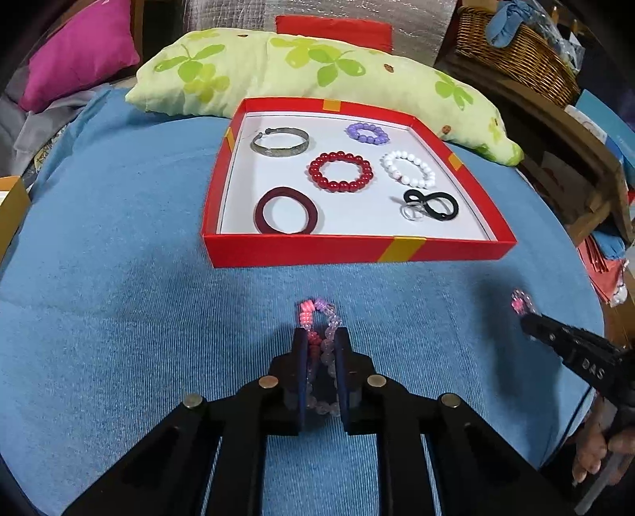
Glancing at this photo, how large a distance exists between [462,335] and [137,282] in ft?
0.75

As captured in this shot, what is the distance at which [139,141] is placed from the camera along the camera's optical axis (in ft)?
0.78

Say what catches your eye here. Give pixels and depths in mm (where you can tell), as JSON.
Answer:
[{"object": "red bead bracelet", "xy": [341, 171]}, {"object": "blue cloth", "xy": [118, 317], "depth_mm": 116}, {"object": "red tray", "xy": [357, 249], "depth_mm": 151}, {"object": "dark red band", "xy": [286, 210]}, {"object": "silver bangle", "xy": [279, 142]}, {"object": "purple bead bracelet", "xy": [366, 132]}]

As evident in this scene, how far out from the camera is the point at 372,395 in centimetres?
7.3

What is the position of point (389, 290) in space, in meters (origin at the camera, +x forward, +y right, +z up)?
(0.158, 0.048, -0.012)

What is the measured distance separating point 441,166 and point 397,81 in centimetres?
16.4

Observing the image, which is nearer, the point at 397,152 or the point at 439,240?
the point at 439,240

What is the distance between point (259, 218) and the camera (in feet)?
0.55

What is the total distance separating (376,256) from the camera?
0.527 ft

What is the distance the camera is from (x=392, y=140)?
28.5 cm

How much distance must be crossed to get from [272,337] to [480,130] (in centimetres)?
49.8

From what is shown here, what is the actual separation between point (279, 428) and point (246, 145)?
256 mm

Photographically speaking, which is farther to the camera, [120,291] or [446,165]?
[446,165]

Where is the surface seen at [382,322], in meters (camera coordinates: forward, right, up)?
(0.144, 0.040, -0.031)

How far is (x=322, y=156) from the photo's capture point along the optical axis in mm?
219

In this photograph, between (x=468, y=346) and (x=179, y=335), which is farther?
(x=468, y=346)

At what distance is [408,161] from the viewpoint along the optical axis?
258mm

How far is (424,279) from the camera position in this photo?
0.551 feet
